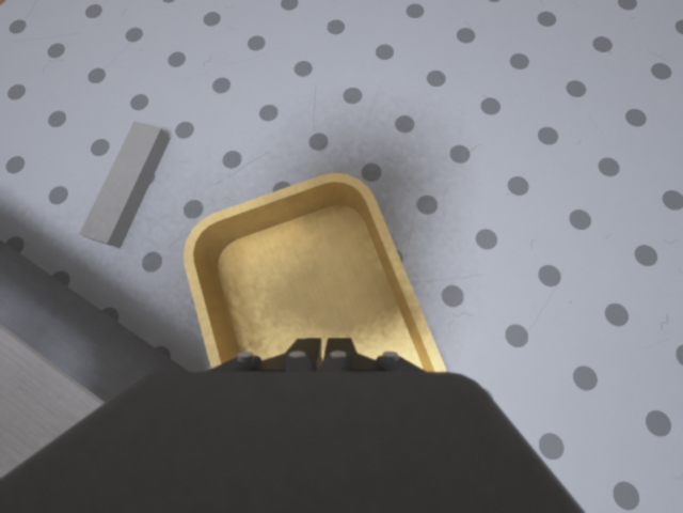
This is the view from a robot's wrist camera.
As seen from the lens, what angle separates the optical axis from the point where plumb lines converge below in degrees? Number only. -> 14
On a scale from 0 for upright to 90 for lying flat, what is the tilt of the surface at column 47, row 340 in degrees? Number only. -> 0
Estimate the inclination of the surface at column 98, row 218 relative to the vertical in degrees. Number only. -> 90
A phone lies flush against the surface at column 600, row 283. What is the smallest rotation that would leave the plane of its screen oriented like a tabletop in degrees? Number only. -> 0
